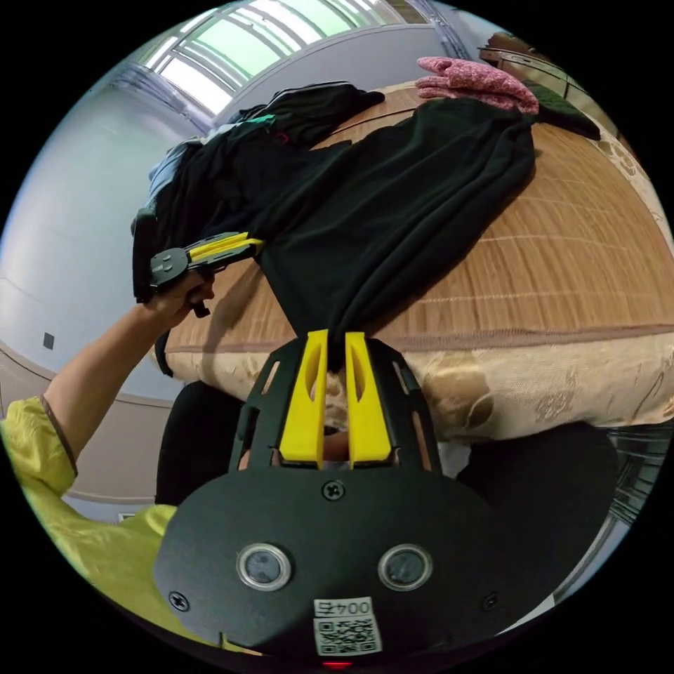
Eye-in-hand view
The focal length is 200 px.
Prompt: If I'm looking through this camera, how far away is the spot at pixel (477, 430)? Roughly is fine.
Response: 5 in.

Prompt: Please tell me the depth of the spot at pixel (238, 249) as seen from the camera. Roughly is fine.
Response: 9 in.

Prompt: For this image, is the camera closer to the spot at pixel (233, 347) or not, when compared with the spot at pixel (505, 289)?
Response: No.

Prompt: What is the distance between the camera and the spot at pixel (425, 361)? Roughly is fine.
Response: 6 in.

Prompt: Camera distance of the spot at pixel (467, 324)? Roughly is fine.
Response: 5 in.

